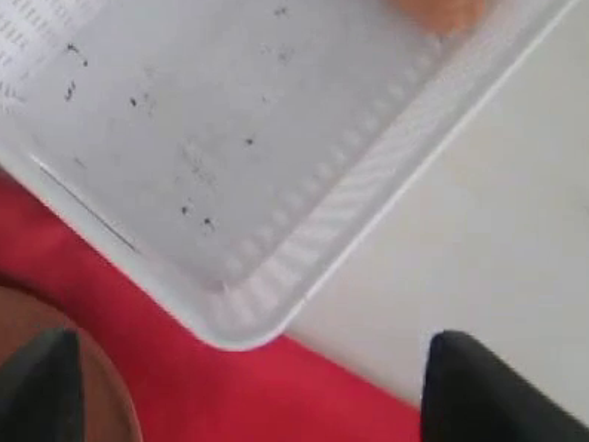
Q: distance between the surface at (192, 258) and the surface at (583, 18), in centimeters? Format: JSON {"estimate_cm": 20.9}
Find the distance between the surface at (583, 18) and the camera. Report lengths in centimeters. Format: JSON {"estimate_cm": 34.1}
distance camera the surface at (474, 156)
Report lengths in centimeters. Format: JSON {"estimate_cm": 33.0}
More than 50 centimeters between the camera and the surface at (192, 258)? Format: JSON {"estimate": false}
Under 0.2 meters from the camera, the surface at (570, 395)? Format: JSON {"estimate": false}
